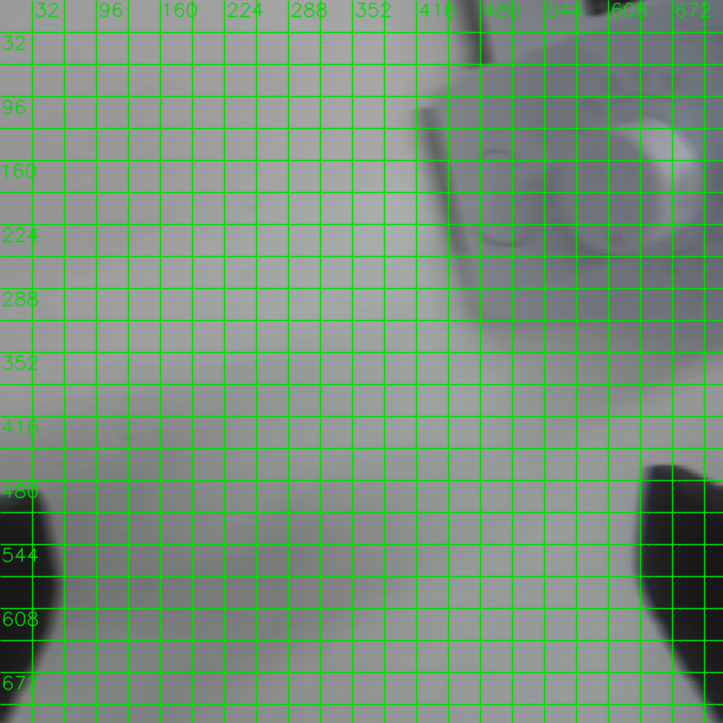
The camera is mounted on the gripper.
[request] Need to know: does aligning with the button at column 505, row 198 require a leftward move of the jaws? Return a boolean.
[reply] False
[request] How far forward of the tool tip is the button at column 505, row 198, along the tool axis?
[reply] ~7.1 inches
